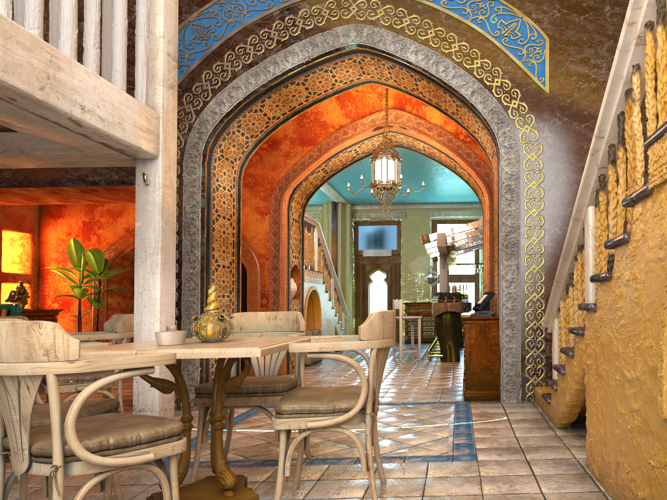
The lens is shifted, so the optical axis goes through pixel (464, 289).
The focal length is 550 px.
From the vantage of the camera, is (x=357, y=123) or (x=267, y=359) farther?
(x=357, y=123)

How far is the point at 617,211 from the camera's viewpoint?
3.44m

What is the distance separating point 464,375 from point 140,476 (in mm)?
4152

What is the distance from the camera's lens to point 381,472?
3718 millimetres

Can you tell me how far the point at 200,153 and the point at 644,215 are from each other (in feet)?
19.0

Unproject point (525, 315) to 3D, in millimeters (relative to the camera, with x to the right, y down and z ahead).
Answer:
(722, 314, 6770)

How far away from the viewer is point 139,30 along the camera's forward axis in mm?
4421

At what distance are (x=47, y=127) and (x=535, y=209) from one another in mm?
4779

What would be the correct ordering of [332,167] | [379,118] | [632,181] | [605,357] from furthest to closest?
[332,167] > [379,118] > [605,357] > [632,181]

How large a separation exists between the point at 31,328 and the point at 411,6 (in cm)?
600

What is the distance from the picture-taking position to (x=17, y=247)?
971 centimetres

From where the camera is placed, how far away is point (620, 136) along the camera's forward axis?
3418 millimetres

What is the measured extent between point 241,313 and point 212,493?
1.59 metres

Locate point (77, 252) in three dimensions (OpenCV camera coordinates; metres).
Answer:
(-6.58, -0.63, 9.35)

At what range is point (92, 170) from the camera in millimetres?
6735

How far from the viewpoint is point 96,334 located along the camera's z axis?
475 centimetres

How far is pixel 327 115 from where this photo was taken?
389 inches

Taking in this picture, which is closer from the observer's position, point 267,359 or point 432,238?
point 267,359

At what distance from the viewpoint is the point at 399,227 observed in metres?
17.9

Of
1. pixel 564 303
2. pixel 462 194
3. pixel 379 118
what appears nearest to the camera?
pixel 564 303

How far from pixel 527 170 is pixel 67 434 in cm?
555

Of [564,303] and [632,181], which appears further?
[564,303]

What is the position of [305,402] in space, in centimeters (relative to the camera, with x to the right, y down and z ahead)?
(-90, 63, 311)
